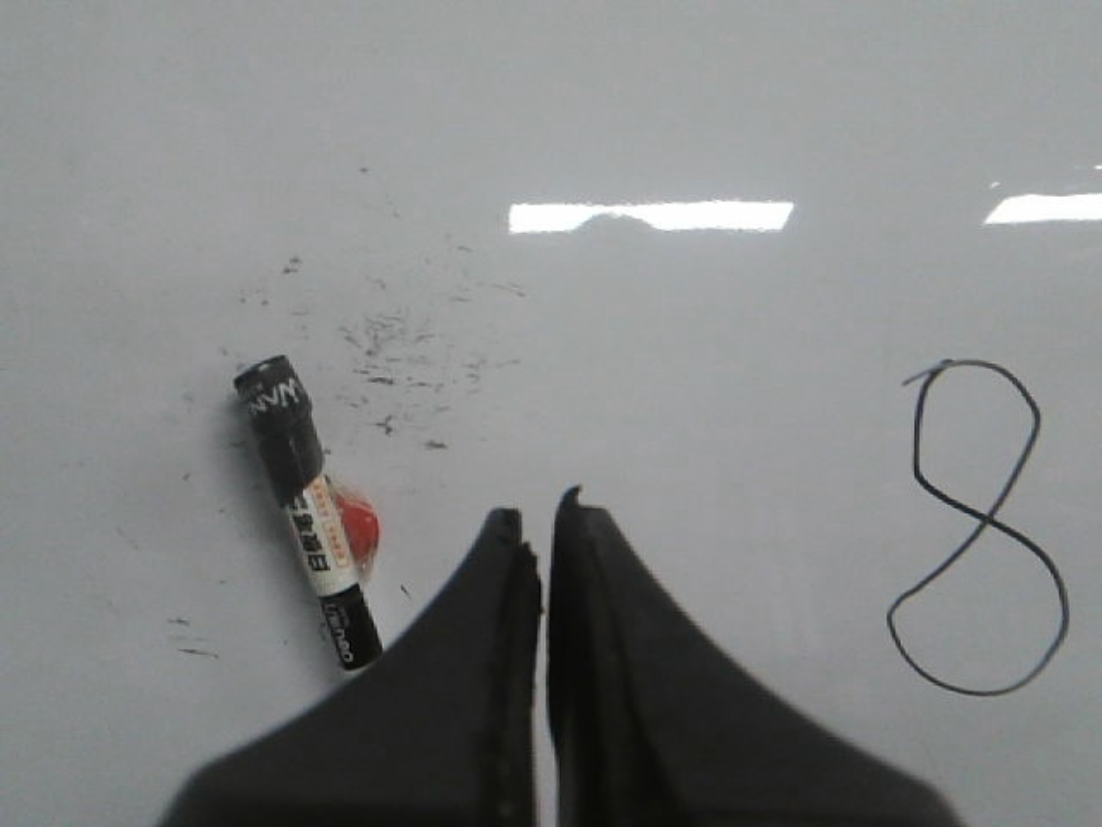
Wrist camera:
**What's the real length of the small printed label at (315,517), longest dimension?**
about 3.6 cm

**Say the depth of the small printed label at (315,517).**
about 27.9 cm

**how wide the small printed label at (315,517) is?**
about 1.5 cm

